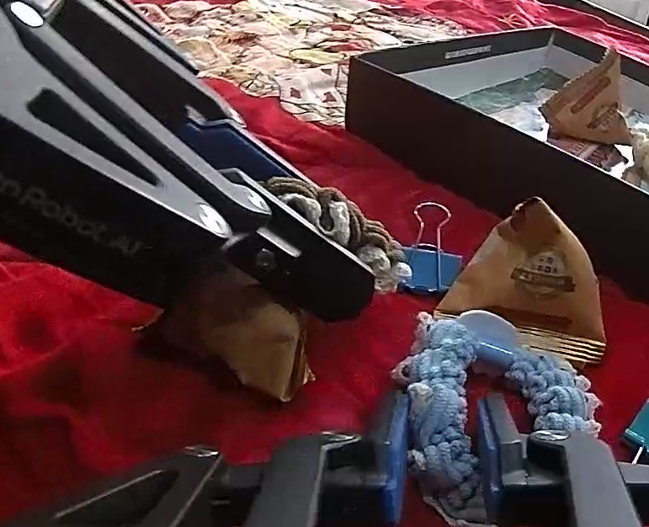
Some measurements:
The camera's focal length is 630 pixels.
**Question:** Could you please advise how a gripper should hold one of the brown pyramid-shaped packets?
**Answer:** Gently, without crushing it

**Question:** For the point at (449, 400) and the spot at pixel (99, 423), which is farther from the camera?
**Answer:** spot at pixel (99, 423)

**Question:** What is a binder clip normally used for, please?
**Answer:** Holding sheets of paper together

**Question:** Which is at a greater distance from the camera, the spot at pixel (182, 526) or the spot at pixel (124, 360)?
**Answer:** spot at pixel (124, 360)

**Question:** Could you estimate how far the spot at pixel (506, 389) is from the camera? I need it in centimeters. Just the number.
**Answer:** 15.3

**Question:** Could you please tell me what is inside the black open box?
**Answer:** A brown packet is in the box, along with some other items.

